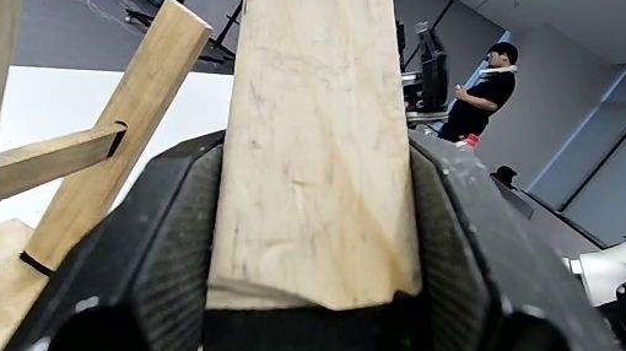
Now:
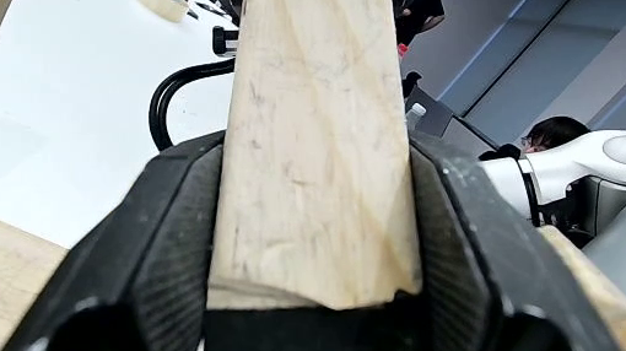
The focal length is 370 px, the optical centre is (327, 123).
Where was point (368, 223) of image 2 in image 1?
moved
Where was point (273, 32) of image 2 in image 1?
moved
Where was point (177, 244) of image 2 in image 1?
on the gripper
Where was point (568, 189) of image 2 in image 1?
[620, 291]
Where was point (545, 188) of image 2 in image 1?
[595, 289]
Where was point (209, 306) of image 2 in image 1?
on the gripper
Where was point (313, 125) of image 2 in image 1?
moved
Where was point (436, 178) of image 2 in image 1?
on the gripper
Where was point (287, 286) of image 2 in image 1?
moved
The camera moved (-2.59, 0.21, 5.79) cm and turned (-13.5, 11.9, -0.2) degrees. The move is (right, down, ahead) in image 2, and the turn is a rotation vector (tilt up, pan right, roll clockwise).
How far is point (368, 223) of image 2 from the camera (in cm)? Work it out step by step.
In image 1: it moved, so can't triangulate
Estimated depth ≈ 7.3 cm
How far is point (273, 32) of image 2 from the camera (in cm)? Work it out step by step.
In image 1: it moved, so can't triangulate
Estimated depth ≈ 9.4 cm
